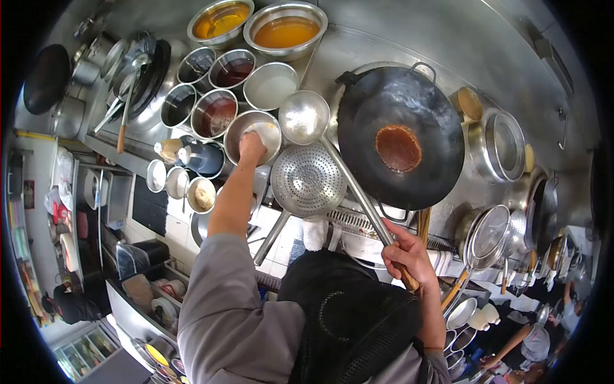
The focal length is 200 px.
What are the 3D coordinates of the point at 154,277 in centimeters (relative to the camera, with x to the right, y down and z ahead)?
(-133.3, 76.1, 121.2)

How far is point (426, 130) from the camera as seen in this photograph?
58.1cm

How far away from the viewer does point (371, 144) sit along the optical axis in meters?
0.604

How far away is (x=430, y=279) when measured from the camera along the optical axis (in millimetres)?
303

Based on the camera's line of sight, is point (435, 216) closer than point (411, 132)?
No

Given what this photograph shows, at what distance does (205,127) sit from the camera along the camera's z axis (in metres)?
0.604

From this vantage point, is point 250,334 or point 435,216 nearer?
point 250,334

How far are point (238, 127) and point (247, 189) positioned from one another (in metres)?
0.273

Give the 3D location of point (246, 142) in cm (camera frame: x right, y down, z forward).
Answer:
(-17.1, -13.9, 53.6)

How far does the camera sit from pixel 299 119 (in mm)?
495

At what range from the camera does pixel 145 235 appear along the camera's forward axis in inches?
57.78

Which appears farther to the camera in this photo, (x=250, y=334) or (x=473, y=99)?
(x=473, y=99)

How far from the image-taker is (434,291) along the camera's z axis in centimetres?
29.8

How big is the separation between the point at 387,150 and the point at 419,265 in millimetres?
415

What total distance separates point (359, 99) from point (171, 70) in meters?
0.835

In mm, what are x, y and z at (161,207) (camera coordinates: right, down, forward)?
(-1367, 161, 1490)

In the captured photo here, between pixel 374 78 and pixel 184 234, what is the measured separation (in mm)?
1906

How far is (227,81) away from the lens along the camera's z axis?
6.009 feet

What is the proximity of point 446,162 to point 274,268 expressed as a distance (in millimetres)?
1384

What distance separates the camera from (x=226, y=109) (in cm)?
59.3

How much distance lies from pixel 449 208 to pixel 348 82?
2.127 ft
